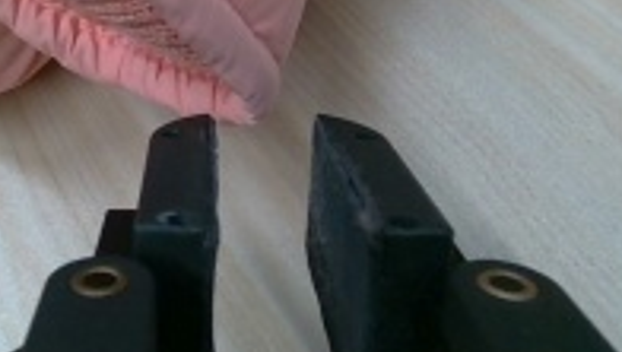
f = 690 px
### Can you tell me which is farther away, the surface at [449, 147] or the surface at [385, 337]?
surface at [449, 147]

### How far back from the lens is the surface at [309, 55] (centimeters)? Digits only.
15.7

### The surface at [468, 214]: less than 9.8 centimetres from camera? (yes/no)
no

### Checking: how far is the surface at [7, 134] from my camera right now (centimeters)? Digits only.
15.4

